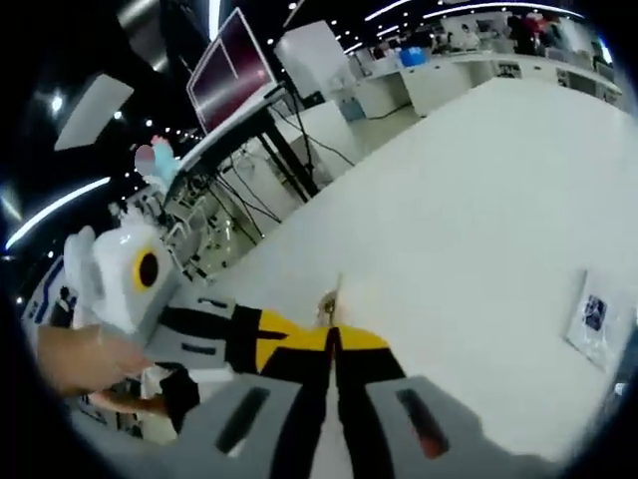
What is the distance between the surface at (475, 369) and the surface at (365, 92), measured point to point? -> Around 144.1 in
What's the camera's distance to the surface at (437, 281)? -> Around 5.5 in
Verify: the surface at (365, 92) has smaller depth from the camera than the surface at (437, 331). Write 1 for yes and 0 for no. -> 0
